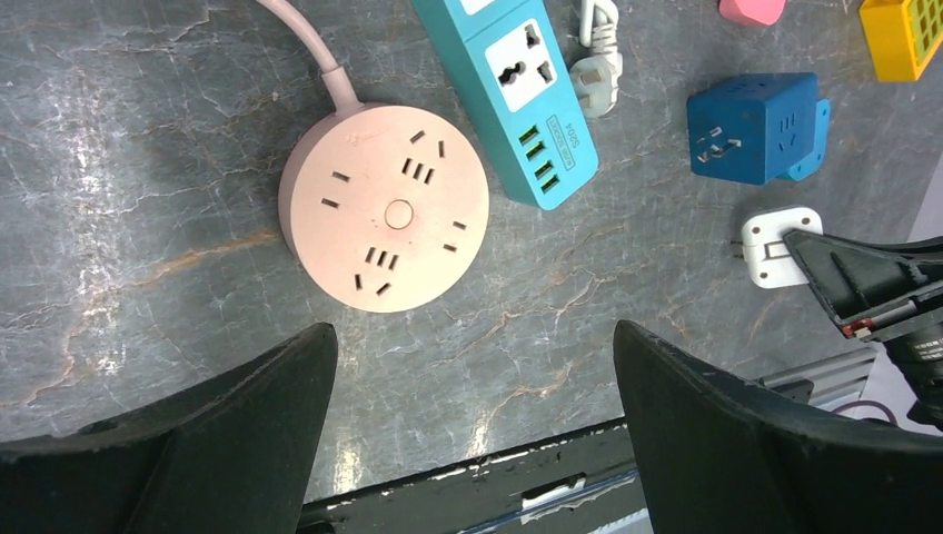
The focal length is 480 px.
Along the gripper's pointing direction, how far is the fingertip plane from the round socket near column 384, row 223 in inches? Digits only. 3.2
distance camera the teal strip near column 512, row 89
(in inches) Digits only. 9.4
How far should you strafe to line up with the round socket near column 384, row 223 in inches? Digits only. Count right as positive. -1.7
Looking at the image, does the teal strip near column 512, row 89 sit to the right of the end effector? Yes
